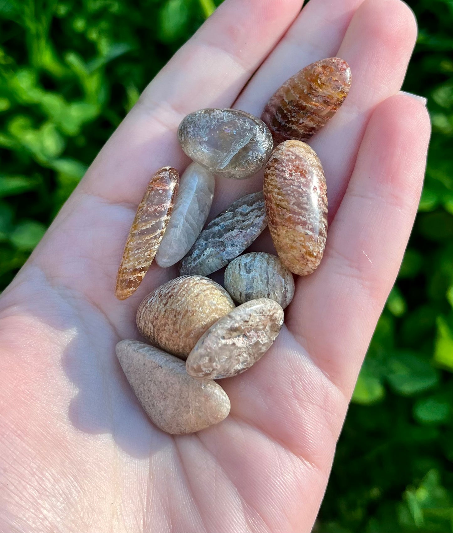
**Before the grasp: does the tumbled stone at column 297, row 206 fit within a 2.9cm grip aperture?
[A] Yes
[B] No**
[A]

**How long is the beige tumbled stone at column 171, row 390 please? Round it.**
3cm

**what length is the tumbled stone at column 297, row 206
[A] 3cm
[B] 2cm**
[A]

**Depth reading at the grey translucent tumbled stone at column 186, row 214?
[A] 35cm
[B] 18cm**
[B]

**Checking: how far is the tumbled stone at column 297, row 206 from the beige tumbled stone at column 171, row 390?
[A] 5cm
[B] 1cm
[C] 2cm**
[A]

